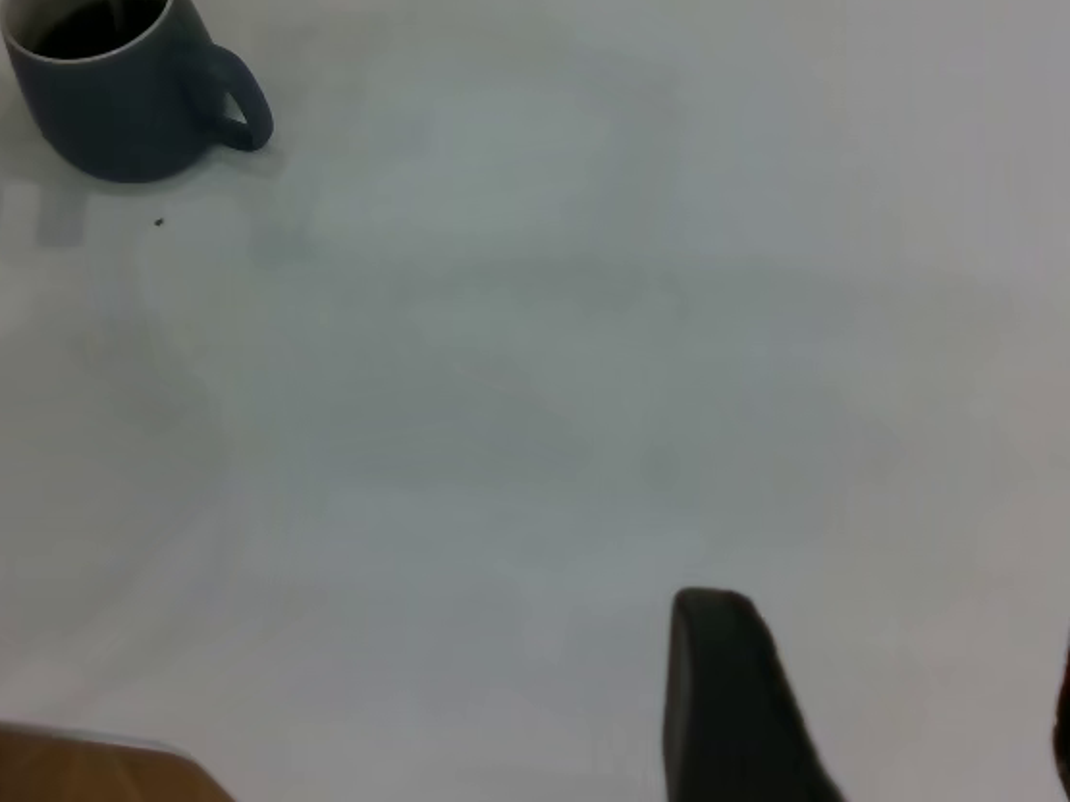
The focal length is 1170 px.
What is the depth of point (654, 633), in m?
0.425
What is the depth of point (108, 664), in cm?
42.5
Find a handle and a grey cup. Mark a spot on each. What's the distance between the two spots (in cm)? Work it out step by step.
Handle: pixel (214, 74), depth ≈ 48.5 cm
Grey cup: pixel (133, 112), depth ≈ 48.2 cm
Difference across the image ≈ 3.6 cm
Depth difference = 48.5 - 48.2 = 0.3 cm
Total distance = √(difference across the image² + depth difference²) = √(3.6² + 0.3²) = 3.6 cm
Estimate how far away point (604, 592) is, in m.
0.432
